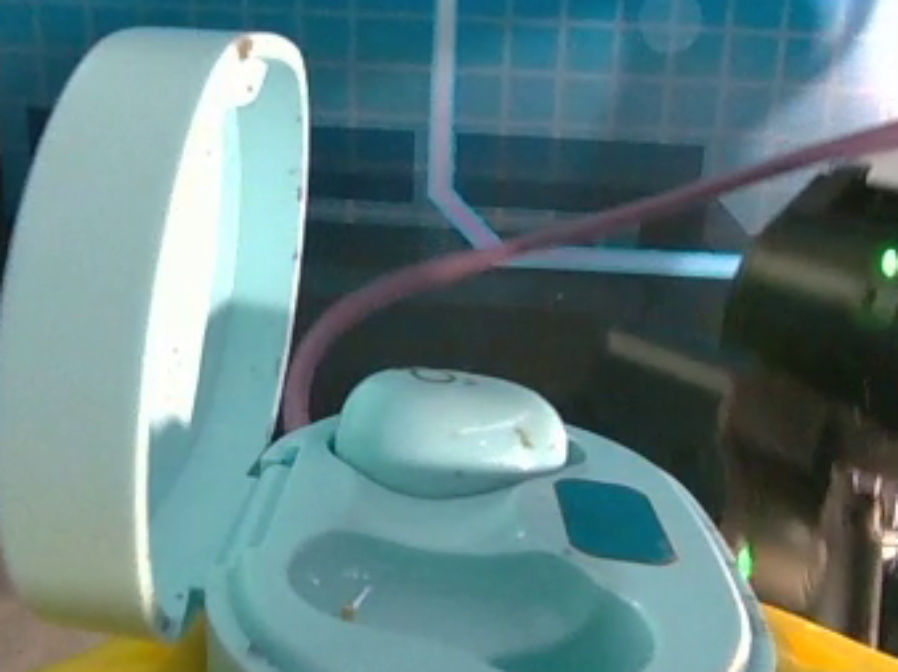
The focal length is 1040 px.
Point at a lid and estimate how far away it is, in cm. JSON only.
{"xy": [160, 224], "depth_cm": 6.2}
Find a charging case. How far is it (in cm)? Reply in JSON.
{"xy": [514, 585], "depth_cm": 7.5}
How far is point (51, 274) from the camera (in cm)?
6.1
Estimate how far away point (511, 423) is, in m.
0.089
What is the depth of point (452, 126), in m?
0.728
